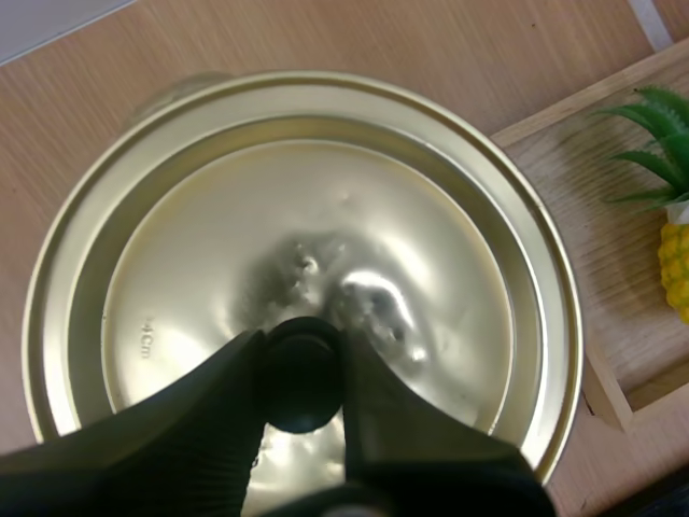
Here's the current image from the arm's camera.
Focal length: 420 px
The range from the camera to the spot at pixel <331, 114> is 5.5 in.
Measured from the camera, the spot at pixel <343, 137> is 5.6 in away.
The photo places the spot at pixel <468, 326> at a depth of 5.9 in.
Seen from the camera, the spot at pixel <522, 51> lies at a depth of 9.0 in.
